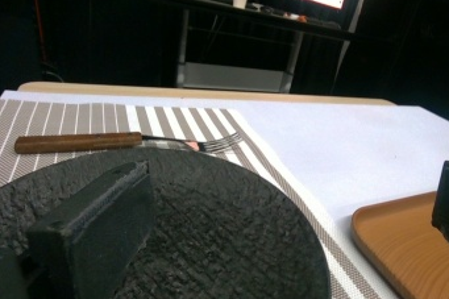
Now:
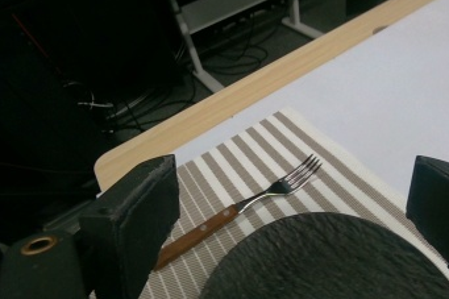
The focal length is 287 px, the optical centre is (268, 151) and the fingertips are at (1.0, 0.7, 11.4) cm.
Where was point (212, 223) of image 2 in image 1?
[109, 136]
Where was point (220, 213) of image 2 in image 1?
[122, 134]
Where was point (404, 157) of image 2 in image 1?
[319, 168]
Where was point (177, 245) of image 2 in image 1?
[58, 139]
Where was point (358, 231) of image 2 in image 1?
[240, 175]
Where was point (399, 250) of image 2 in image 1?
[278, 205]
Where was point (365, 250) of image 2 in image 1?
[240, 188]
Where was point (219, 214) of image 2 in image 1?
[120, 133]
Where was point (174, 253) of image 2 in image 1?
[49, 143]
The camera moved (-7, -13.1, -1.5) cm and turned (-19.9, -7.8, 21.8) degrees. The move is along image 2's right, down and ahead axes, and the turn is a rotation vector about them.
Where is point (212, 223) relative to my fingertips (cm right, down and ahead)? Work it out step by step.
In image 1: (109, 136)
Lens distortion: small
Corrected for the turn = (109, 136) rotated by (19.9, 7.8, -21.8) degrees = (138, 91)
Disparity in y = 91 - 223 = -132 px
Pixels from centre = 91 - 151 = -60 px
Depth = (focal length * move down - pixels from centre * move ahead) / disparity = (287 * (-13.1) - (-60) * (-1.5)) / (-132) = (-3759.7 - 90) / (-132) = -3849.7 / (-132) = 29.2 cm
Right of the camera = (x - centre x) * depth / focal length = (212 - 268) * 29.2 / 287 = -5.7 cm
Down from the camera = (y - centre y) * depth / focal length = (223 - 151) * 29.2 / 287 = 7.3 cm
From the fingertips = (right, down, depth) - fingertips = (-5.7, 7.3, 29.2) - (1.0, 0.7, 11.4) = (-6.7, 6.6, 17.8) cm
Is that point where the fingertips would close? no
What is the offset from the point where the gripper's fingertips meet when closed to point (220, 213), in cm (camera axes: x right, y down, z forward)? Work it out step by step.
In image 1: (122, 134)
Lens distortion: small
Corrected for the turn = (122, 134) rotated by (19.9, 7.8, -21.8) degrees = (147, 84)
Disparity in y = 84 - 213 = -129 px
Pixels from centre = 84 - 151 = -67 px
Depth = (focal length * move down - pixels from centre * move ahead) / disparity = (287 * (-13.1) - (-67) * (-1.5)) / (-129) = (-3759.7 - 100.5) / (-129) = -3860.2 / (-129) = 29.9 cm
Right of the camera = (x - centre x) * depth / focal length = (220 - 268) * 29.9 / 287 = -5.0 cm
Down from the camera = (y - centre y) * depth / focal length = (213 - 151) * 29.9 / 287 = 6.5 cm
From the fingertips = (right, down, depth) - fingertips = (-5.0, 6.5, 29.9) - (1.0, 0.7, 11.4) = (-6.0, 5.8, 18.5) cm
Is that point where the fingertips would close? no
